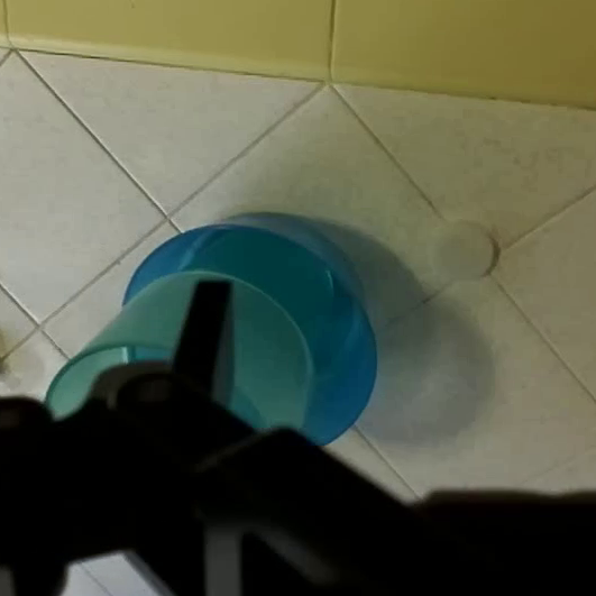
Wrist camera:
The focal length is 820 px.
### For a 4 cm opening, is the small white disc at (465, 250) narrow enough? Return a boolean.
true

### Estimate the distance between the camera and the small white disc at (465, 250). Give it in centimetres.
roughly 37.7 cm

